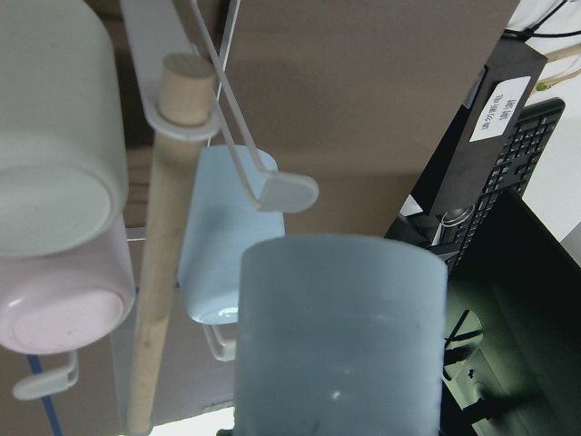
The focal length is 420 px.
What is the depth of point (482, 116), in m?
0.48
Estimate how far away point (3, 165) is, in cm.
11.6
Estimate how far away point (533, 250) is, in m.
0.46
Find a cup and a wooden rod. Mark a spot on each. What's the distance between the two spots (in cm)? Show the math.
Cup: at (339, 351), depth ≈ 9.2 cm
Wooden rod: at (186, 95), depth ≈ 10.7 cm
Gap in the image plane ≈ 7.1 cm
Depth gap = 10.7 - 9.2 = 1.5 cm
Distance = √(gap in the image plane² + depth gap²) = √(7.1² + 1.5²) = 7.3 cm
